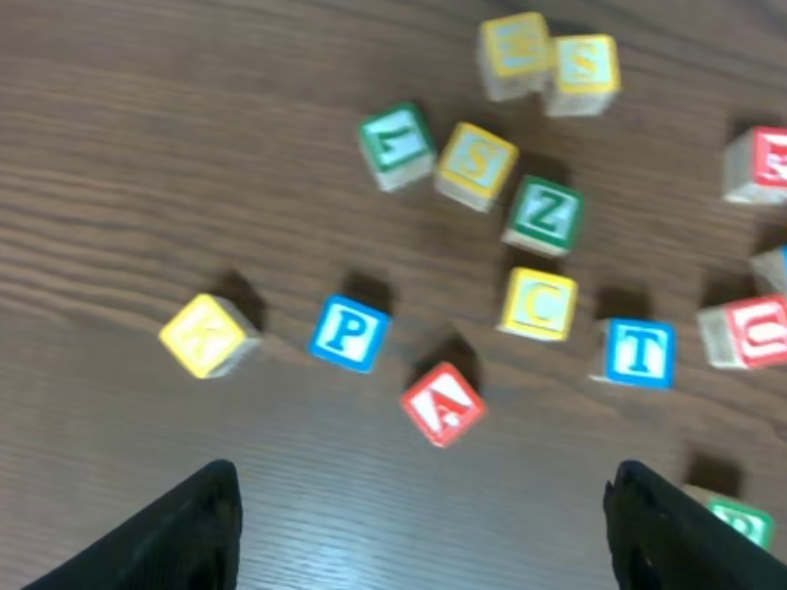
Question: How far ahead, along the approach direction, is the green cube at (546, 219) from the gripper fingers? Measure in mm. Roughly is fine. Leave out the unit.
Answer: 197

Question: Forward distance along the gripper's pointing direction, fingertips to the yellow cube at (539, 317)? Measure in mm. Roughly is fine. Leave out the unit.
Answer: 171

Question: Would you say the yellow block at (514, 34) is less than 190 mm from the gripper's fingertips? Answer yes or no.
Answer: no

Question: How far left/right must the TCP travel to sit in line with the green cube at (546, 219)? Measure in mm. Roughly is fine. Leave out the unit. Count right as positive.
Answer: +62

